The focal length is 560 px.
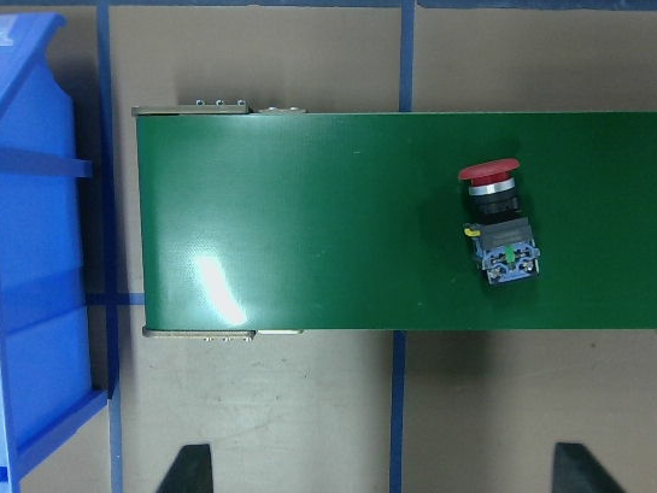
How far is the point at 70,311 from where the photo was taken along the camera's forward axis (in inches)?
17.33

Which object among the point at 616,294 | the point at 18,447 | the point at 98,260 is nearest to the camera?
the point at 18,447

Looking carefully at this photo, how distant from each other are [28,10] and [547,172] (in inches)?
16.42

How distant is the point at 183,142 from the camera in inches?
15.20

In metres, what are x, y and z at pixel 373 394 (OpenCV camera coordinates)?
(0.038, 0.125, 0.468)

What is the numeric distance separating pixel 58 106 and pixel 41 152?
47 millimetres

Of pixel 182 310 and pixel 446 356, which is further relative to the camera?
pixel 446 356

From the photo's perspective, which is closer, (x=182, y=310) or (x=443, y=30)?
(x=182, y=310)

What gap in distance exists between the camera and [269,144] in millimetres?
384

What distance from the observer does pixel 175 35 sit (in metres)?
0.448

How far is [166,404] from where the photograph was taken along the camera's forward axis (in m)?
0.476

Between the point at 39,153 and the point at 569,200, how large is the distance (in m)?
0.360

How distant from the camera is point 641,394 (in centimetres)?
45.9

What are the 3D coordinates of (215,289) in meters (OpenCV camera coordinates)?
(-0.079, 0.031, 0.394)

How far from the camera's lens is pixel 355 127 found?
380 mm

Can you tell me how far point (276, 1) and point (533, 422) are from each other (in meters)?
0.402

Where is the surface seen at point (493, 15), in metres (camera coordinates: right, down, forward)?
(0.129, -0.181, 0.436)

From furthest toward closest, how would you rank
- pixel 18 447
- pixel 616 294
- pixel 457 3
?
pixel 457 3
pixel 616 294
pixel 18 447

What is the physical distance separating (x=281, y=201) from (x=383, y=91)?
133 mm

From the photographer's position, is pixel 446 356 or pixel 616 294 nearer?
pixel 616 294

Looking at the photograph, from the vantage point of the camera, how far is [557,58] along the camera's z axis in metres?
0.437

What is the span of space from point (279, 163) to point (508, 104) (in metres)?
0.193

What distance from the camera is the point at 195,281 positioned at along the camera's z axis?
0.395 m
